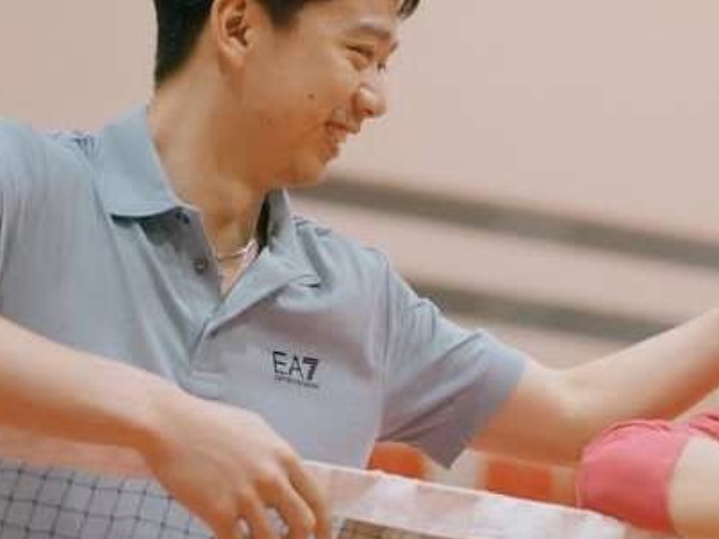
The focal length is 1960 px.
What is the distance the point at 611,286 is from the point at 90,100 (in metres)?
2.19

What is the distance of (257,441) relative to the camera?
6.55 feet

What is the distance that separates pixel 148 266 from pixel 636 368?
88 centimetres

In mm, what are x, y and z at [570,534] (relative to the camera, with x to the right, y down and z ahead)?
(258, 326, 2407)

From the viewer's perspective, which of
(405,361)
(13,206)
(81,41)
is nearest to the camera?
(13,206)

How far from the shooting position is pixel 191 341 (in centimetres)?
237

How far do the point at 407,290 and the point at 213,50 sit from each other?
49cm

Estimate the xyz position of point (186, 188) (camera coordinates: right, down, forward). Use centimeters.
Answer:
(-21, -10, 245)

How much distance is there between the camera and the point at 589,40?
7.94 meters

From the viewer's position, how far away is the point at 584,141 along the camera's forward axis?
26.1ft

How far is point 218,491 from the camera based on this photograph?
6.51ft

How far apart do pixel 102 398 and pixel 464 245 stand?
19.5ft

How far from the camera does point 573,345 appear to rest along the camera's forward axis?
798 cm

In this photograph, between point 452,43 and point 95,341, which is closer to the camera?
point 95,341

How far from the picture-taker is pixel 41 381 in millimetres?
1978

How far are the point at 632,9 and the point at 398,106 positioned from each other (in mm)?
1059

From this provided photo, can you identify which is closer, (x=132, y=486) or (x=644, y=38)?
(x=132, y=486)

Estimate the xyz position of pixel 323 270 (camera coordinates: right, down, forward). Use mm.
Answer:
(-45, 1, 2521)

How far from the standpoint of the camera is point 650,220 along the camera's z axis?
7.99 m

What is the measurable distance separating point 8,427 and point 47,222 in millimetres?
251

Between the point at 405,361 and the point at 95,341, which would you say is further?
the point at 405,361

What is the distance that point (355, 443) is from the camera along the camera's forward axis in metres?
2.51

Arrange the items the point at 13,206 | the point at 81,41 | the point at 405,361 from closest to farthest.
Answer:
1. the point at 13,206
2. the point at 405,361
3. the point at 81,41
